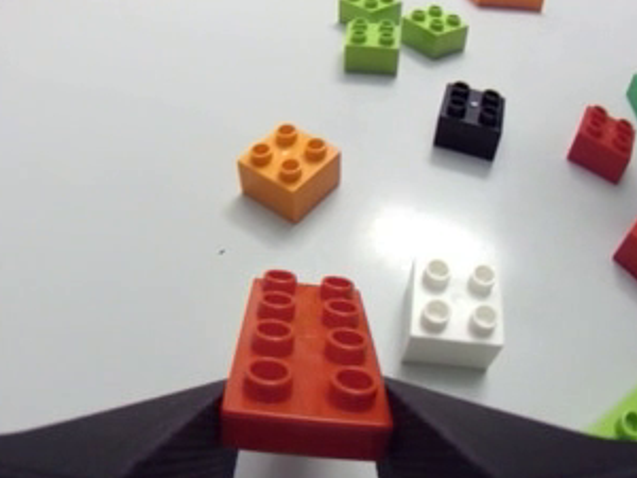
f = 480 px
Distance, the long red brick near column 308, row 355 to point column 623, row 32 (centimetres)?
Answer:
42.1 centimetres.
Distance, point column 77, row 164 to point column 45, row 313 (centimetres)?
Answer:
8.9 centimetres.
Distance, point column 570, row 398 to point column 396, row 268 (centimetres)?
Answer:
8.3 centimetres.
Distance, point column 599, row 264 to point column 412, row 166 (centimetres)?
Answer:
9.7 centimetres.
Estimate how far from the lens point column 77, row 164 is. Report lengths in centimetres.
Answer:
22.7 centimetres.
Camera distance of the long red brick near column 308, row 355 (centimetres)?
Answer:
10.5 centimetres.
